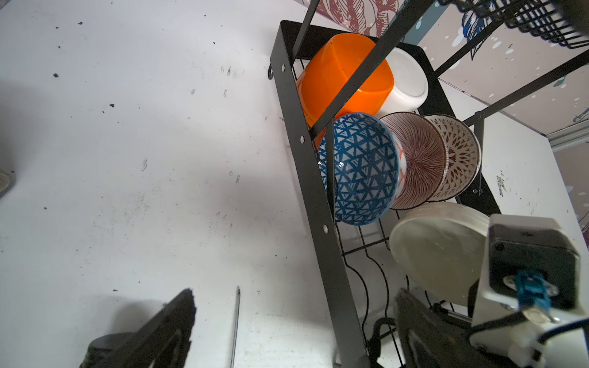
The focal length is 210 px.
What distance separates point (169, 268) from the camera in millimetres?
205

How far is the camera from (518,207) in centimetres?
44.8

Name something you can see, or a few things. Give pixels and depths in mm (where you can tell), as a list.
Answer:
- blue geometric bowl (363, 169): 225 mm
- purple-striped bowl (420, 159): 260 mm
- black wire dish rack (306, 159)
- orange bowl (344, 76)

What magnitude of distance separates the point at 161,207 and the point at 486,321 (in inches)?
11.67

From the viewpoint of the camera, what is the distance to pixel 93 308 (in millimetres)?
178

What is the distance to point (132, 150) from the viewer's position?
0.23 m

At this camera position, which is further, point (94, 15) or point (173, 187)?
point (94, 15)

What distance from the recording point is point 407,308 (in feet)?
0.27

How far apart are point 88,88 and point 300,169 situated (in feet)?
0.83

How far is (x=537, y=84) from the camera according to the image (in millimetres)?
248

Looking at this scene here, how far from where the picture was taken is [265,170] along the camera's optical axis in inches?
10.72

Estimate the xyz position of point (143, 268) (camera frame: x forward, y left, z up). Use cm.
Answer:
(19.8, 14.3, -8.0)

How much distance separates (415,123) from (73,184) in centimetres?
36.7

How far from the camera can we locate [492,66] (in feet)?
1.65

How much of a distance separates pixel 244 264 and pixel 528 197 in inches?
25.44

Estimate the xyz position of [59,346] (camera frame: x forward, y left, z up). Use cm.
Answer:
(16.5, 18.6, -12.5)

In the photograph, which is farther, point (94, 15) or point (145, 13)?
point (145, 13)

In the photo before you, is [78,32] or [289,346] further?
[78,32]
